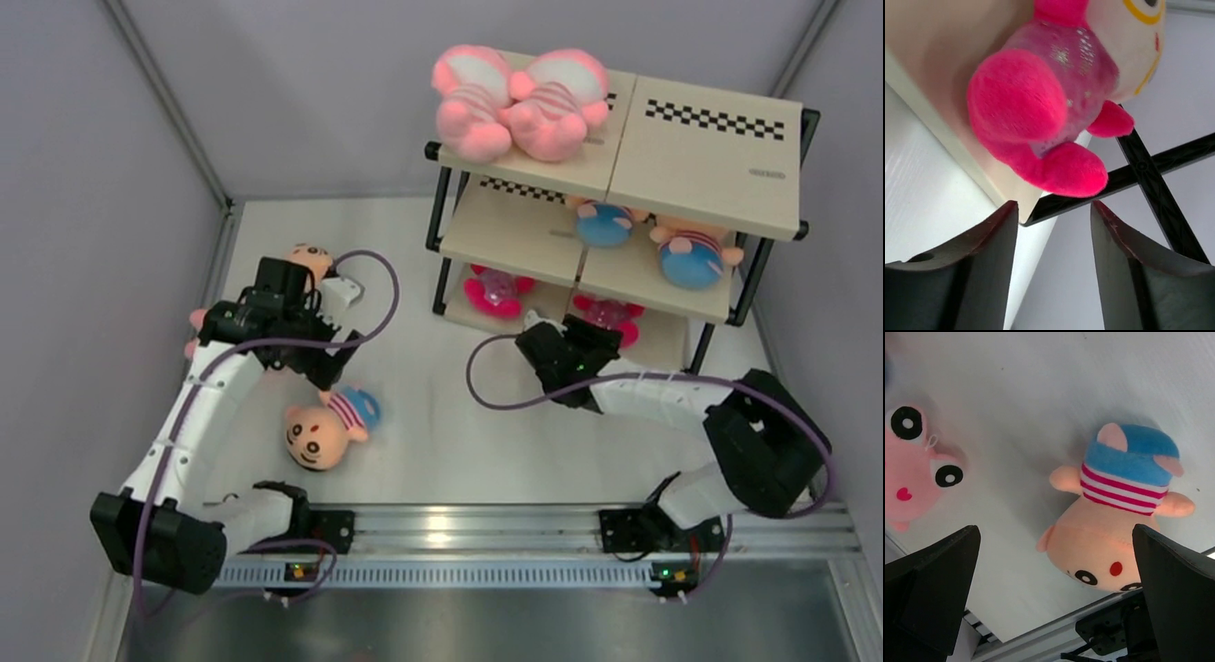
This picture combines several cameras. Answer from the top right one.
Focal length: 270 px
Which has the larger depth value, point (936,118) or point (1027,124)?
point (936,118)
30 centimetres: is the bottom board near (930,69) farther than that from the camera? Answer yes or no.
no
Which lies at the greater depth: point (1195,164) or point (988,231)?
point (1195,164)
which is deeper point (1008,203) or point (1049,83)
point (1008,203)
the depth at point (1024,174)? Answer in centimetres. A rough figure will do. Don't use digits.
sixteen centimetres
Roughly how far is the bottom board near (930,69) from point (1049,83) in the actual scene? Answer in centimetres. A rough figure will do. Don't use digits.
seven centimetres
